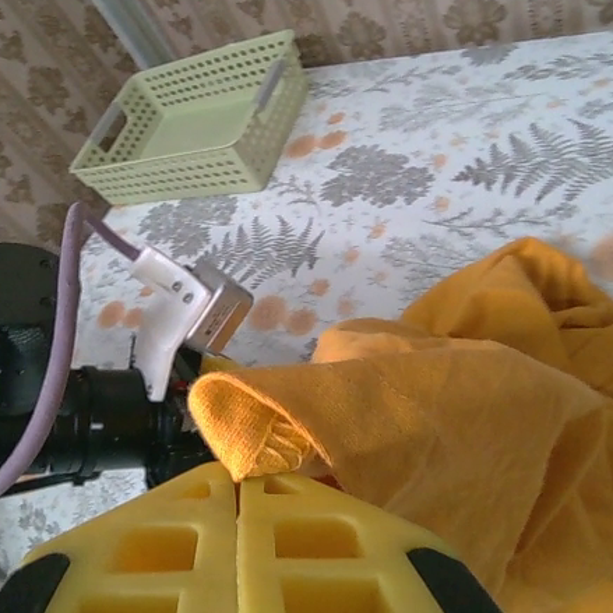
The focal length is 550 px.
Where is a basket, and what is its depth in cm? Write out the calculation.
Location: (198, 126)
Endpoints: (71, 169), (304, 99)
Size in the image = sqrt((304 - 71)**2 + (169 - 99)**2) = 243 px
Physical size ~ 32.8 cm
Depth = focal length * physical size / size in the image = 550 * 32.8 / 243 = 74.2 cm
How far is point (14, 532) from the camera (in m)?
0.52
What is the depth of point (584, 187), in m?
0.44
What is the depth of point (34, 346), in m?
0.23
